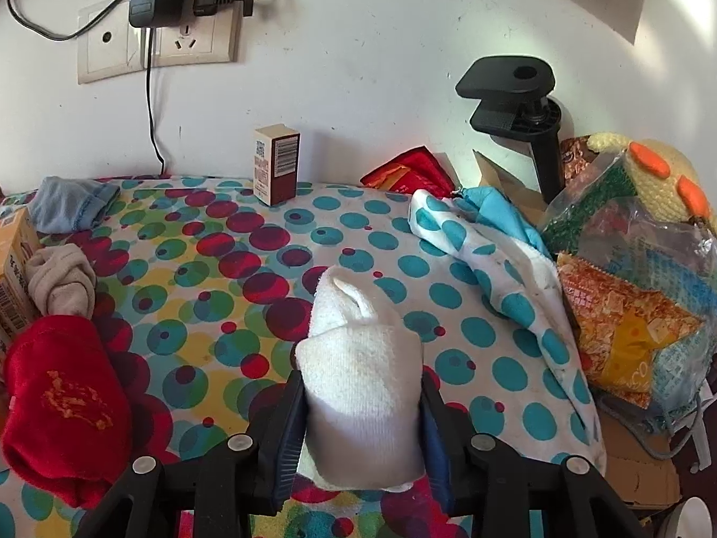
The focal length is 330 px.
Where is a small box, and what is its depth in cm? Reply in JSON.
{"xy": [276, 166], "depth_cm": 23.7}
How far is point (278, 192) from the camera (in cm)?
25.8
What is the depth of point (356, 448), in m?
0.092
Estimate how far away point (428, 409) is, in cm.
9.3
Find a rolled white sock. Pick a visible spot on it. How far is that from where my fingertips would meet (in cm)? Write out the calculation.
Where the fingertips would meet: pixel (362, 387), depth ≈ 12.9 cm
Rolled white sock: pixel (363, 378), depth ≈ 9.5 cm
Forward = object depth - fingertip depth = 9.5 - 12.9 = -3.4 cm
Right of the fingertips ≈ 0.0 cm
Down from the fingertips ≈ -1.3 cm
Total distance = sqrt(forward^2 + right^2 + down^2) = sqrt((-3.4)^2 + 0.0^2 + (-1.3)^2) = 3.6 cm
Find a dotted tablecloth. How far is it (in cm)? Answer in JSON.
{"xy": [233, 277], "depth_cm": 19.7}
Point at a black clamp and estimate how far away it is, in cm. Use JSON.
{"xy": [516, 94], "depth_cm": 18.2}
